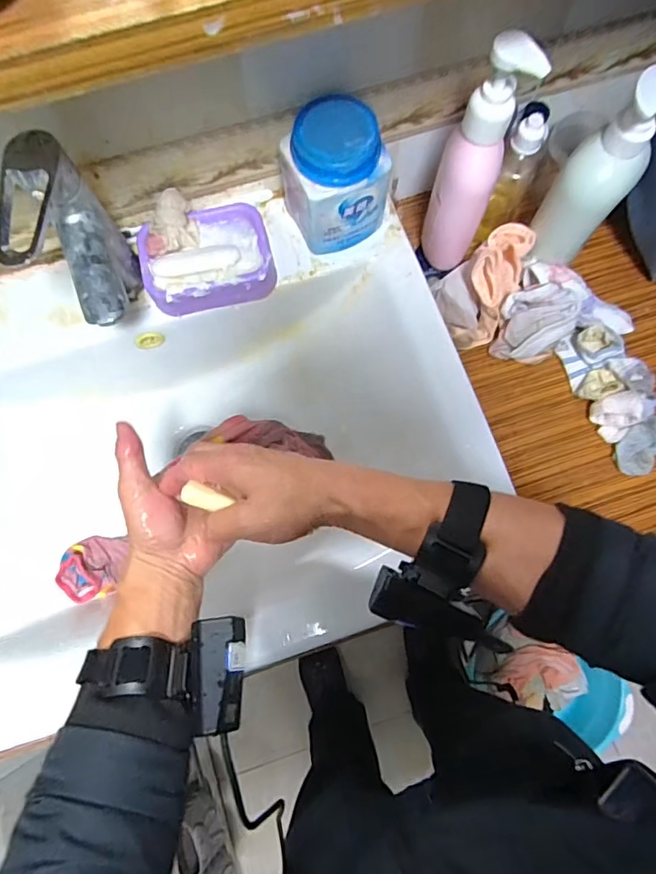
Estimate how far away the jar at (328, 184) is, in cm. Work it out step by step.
Edge pixels: (333, 94), (332, 253)
Actual size ≈ 15.0 cm
Size in pixels = √((333 − 332)² + (253 − 94)²) = 159 px
Focal length ≈ 500 px
Depth = focal length × actual size / size in pixels = 500 × 15.0 / 159 = 47.2 cm
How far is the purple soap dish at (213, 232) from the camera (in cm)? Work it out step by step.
Edge pixels: (140, 273), (270, 245)
Actual size ≈ 13.1 cm
Size in pixels = √((270 − 140)² + (273 − 245)²) = 133 px
Depth = focal length × actual size / size in pixels = 500 × 13.1 / 133 = 49.2 cm
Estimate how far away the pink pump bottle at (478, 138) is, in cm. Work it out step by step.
Edge pixels: (530, 36), (425, 265)
Actual size ≈ 23.5 cm
Size in pixels = √((530 − 425)² + (265 − 36)²) = 252 px
Depth = focal length × actual size / size in pixels = 500 × 23.5 / 252 = 46.6 cm
